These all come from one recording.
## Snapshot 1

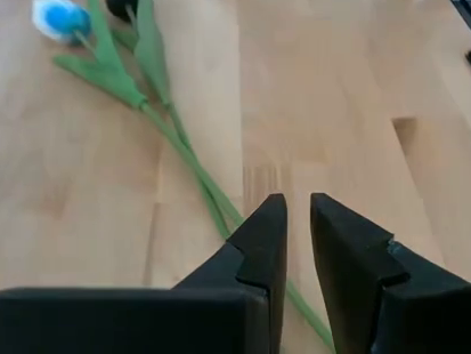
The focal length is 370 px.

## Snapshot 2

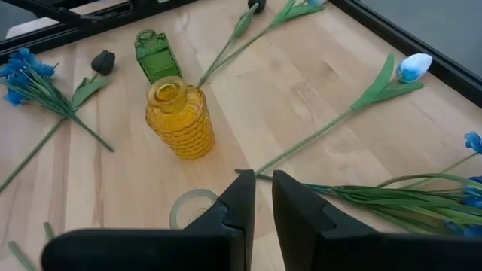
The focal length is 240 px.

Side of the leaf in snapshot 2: right.
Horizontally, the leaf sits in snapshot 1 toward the left.
